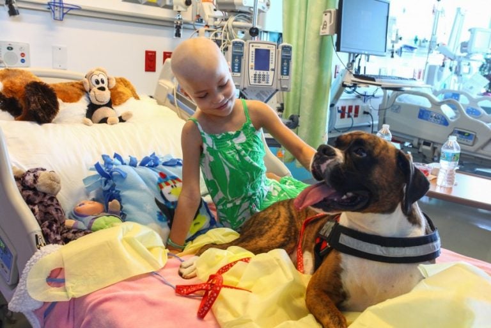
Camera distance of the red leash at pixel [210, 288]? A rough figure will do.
I'd say 173 centimeters.
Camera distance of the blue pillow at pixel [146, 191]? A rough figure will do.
I'd say 218 centimeters.
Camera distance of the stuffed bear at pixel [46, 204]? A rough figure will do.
I'd say 203 centimeters.
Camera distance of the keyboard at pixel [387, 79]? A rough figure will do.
I'd say 405 centimeters.
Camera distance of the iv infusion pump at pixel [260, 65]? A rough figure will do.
I'd say 309 centimeters.
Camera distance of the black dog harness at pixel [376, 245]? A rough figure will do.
I'd say 168 centimeters.
